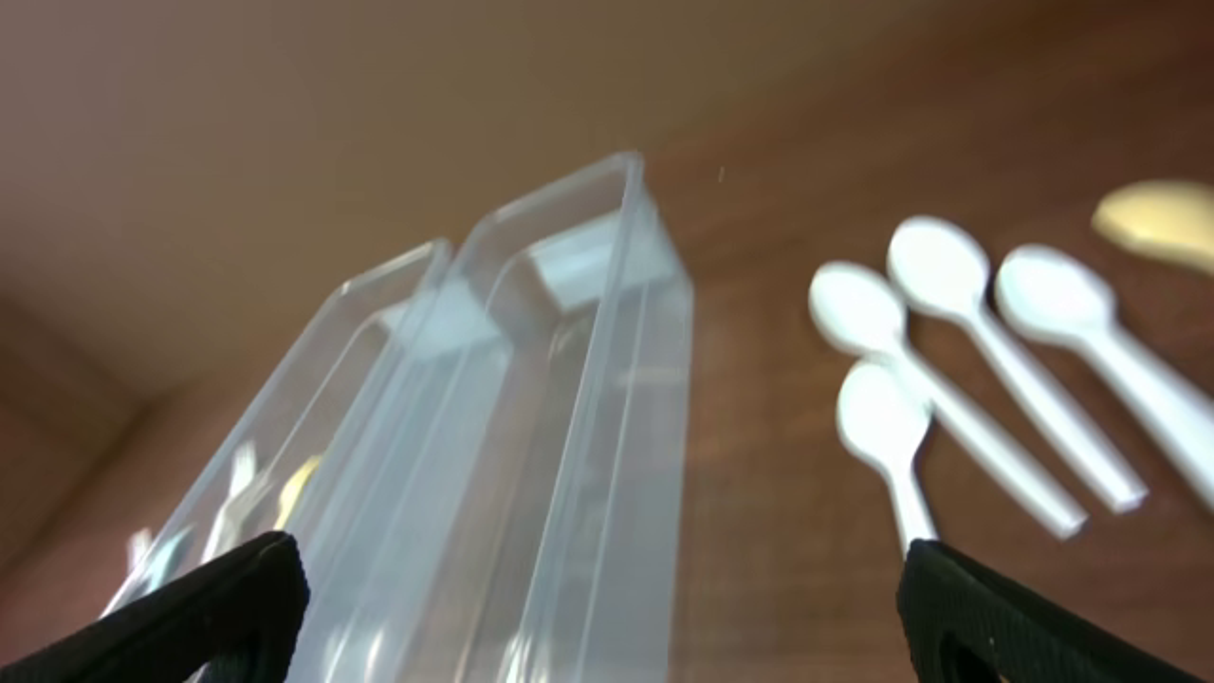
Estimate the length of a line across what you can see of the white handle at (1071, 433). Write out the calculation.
True size ≈ 10.0 cm
Endpoints: (970, 317), (1135, 505)
Size in pixels = sqrt((1135 - 970)^2 + (505 - 317)^2) = 250 px
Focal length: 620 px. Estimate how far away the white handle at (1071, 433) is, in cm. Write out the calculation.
Depth = focal length * true size / size in pixels = 620 * 10.0 / 250 = 24.8 cm
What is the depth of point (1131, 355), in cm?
23.2
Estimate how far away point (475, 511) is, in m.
0.369
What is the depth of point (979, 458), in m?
0.237
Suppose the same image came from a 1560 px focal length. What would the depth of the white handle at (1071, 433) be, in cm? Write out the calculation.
Depth = focal length * true size / size in pixels = 1560 * 10.0 / 250 = 62.4 cm
